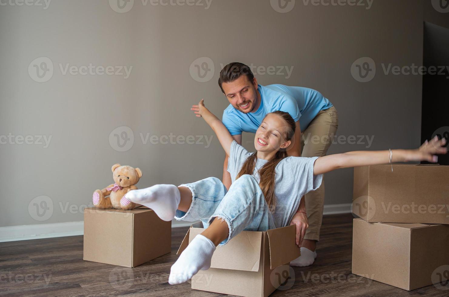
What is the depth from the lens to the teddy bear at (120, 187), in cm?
183.0
